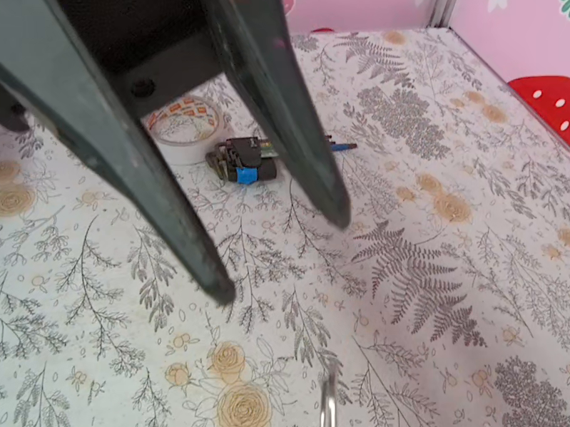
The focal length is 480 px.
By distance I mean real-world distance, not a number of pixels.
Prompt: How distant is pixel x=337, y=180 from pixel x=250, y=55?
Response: approx 3 centimetres

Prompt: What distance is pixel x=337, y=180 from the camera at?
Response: Close to 10 centimetres.

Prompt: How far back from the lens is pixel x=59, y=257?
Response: It's roughly 44 centimetres from the lens.

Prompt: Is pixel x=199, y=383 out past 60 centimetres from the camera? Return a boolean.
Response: false

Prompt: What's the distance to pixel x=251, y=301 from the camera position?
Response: Somewhere near 43 centimetres.

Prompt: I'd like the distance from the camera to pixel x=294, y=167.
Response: About 11 centimetres.

